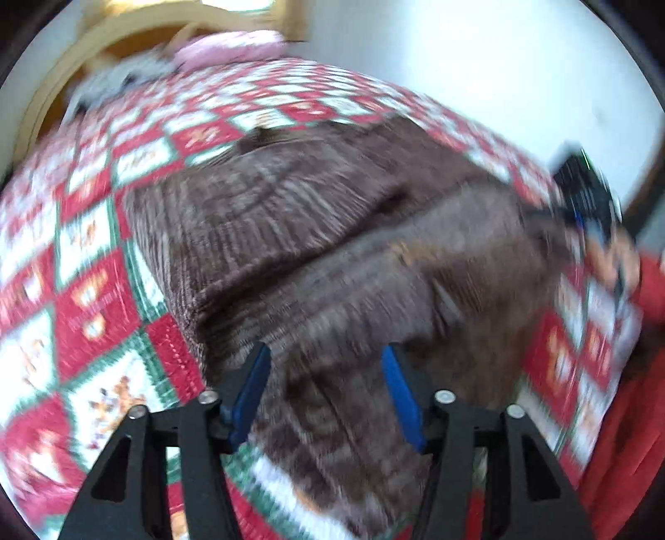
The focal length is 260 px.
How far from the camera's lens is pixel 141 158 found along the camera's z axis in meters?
0.24

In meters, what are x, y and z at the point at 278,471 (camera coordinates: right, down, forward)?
(-0.023, 0.095, 0.101)

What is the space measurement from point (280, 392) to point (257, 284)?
6.8cm

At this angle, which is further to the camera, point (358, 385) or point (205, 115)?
point (205, 115)

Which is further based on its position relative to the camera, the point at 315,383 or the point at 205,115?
the point at 205,115

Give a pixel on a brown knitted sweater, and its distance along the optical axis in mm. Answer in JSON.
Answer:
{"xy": [332, 232], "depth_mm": 186}

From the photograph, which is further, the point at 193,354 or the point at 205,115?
the point at 205,115

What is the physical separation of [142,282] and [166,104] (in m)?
0.56

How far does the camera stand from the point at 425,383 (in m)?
0.09

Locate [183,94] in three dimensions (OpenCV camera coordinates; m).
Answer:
(-0.376, -0.505, 0.460)

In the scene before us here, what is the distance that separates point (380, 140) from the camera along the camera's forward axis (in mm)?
302

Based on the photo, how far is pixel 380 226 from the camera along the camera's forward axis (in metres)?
0.21

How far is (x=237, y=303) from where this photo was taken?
0.485 feet

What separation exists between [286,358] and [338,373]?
0.092ft

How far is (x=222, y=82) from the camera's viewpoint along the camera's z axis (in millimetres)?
536

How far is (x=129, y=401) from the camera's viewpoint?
4.24 inches

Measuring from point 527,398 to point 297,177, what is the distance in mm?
277

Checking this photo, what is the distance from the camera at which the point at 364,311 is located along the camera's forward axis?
0.478 ft
